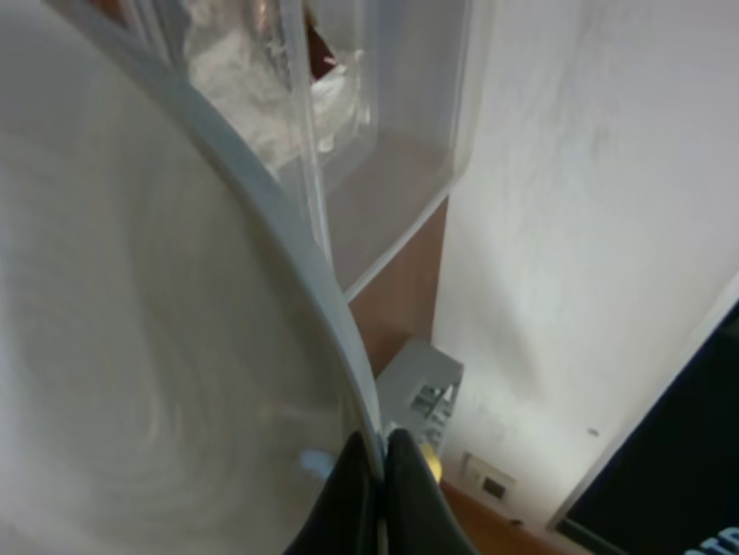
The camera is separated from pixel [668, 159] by 52.6 centimetres.
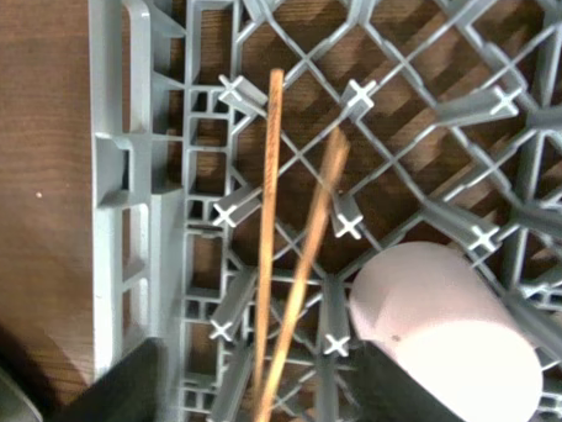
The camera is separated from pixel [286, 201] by 26.2 centimetres.
